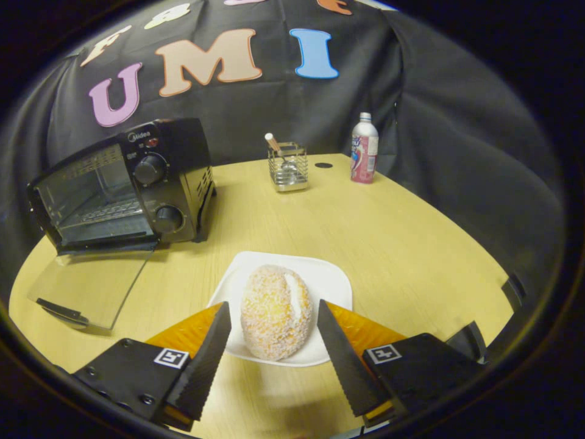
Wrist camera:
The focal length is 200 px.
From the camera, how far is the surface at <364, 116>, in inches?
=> Maybe 15 in.
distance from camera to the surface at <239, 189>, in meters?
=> It's roughly 0.45 m from the lens.
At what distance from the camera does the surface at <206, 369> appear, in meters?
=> Looks like 0.06 m.
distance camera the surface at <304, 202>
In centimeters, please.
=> Maybe 39 cm.
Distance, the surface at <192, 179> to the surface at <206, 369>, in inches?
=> roughly 10 in
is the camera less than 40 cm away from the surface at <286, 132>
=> nope
